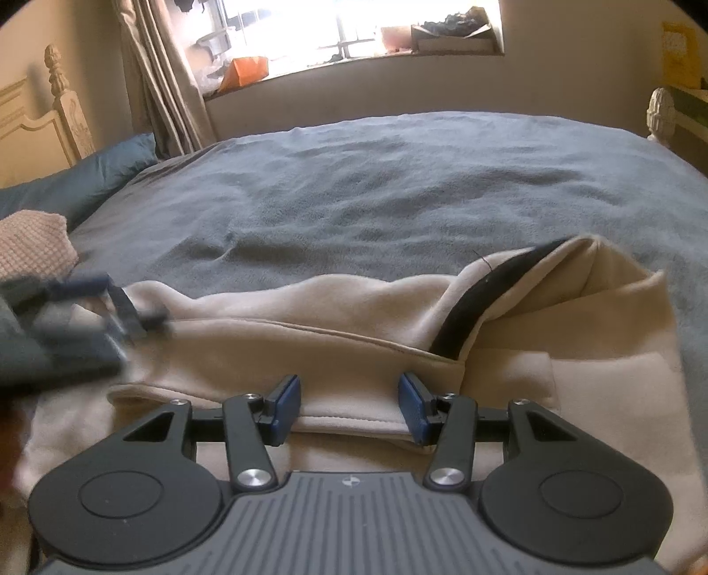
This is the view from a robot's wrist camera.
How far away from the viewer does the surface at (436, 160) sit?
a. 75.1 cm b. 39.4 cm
b.
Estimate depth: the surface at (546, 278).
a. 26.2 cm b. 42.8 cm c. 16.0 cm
c.
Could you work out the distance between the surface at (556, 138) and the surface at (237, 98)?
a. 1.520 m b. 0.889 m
a.
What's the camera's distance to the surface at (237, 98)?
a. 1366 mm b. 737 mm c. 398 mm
a.
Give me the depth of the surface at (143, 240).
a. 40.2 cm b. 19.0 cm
a.
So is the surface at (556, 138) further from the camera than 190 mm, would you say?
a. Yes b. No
a.
